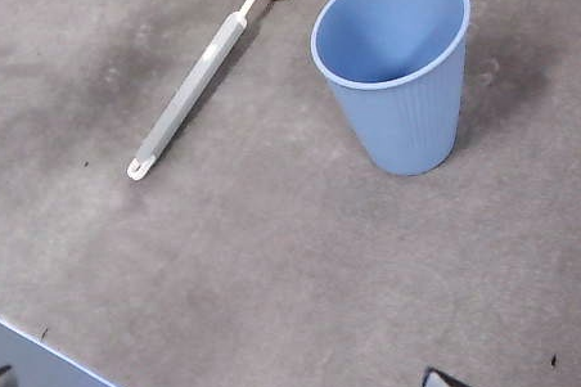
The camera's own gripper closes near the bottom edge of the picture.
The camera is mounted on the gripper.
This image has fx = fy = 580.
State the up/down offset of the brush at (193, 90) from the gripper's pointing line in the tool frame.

Up by 3.7cm

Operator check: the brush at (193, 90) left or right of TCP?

Left

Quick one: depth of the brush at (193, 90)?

47.9cm

